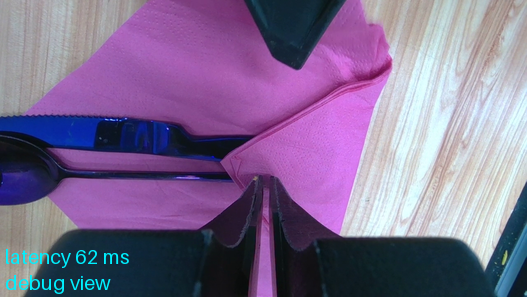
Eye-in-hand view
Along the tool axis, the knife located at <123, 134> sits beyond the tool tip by 2 centimeters.
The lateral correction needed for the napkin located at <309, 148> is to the right.
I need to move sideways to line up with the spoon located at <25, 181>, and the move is 13 centimeters to the left.
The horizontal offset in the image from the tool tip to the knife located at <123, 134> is 8 centimeters to the left.
